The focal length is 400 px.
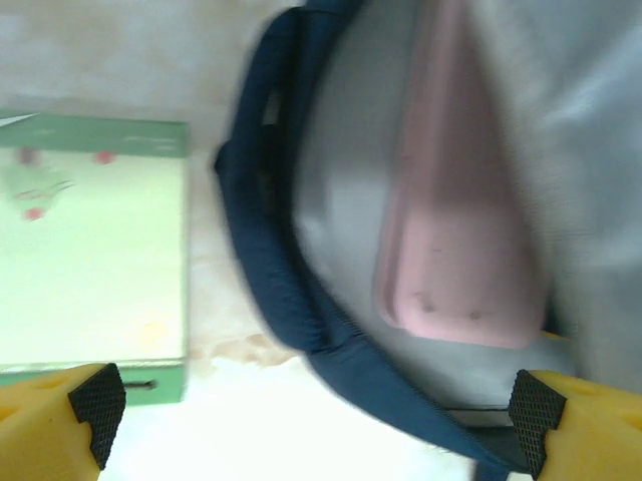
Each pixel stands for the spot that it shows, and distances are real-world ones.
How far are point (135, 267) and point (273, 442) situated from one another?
0.128 meters

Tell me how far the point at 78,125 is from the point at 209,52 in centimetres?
7.9

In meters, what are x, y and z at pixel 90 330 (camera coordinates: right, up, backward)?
(-0.118, -0.046, -0.207)

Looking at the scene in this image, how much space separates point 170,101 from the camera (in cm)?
21.2

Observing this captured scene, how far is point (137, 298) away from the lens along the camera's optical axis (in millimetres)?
211

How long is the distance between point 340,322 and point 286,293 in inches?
1.04

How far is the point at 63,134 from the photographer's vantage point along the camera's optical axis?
0.659 ft

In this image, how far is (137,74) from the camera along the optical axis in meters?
0.208

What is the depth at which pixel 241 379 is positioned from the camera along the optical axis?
8.89 inches

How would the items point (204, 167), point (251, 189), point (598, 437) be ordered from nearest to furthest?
point (598, 437) → point (251, 189) → point (204, 167)

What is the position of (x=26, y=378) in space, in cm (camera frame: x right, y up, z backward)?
(-14.7, -6.9, -19.9)

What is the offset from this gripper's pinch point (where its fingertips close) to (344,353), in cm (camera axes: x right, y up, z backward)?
(1.3, -1.4, -8.1)

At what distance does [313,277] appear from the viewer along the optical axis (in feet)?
0.571

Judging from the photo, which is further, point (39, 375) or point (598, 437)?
point (39, 375)

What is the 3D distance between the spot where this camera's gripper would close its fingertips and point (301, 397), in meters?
0.152

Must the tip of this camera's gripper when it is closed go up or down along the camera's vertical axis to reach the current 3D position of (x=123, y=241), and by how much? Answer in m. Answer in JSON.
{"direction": "up", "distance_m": 0.036}

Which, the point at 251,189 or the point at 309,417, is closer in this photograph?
the point at 251,189

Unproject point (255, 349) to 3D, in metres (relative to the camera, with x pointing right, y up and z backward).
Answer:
(-0.034, -0.061, -0.227)

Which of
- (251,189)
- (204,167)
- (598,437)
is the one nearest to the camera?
(598,437)

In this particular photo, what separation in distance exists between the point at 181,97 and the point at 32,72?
7.2 cm

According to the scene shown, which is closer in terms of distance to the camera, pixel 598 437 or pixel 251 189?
pixel 598 437

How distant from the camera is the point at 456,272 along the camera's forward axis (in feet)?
0.633

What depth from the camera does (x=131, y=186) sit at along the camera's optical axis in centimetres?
20.9

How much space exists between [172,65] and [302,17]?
84 mm

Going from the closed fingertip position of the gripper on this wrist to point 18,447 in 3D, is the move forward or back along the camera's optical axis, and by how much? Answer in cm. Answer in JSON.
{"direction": "back", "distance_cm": 3.1}

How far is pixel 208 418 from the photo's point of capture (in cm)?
22.2

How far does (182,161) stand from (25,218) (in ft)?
0.271
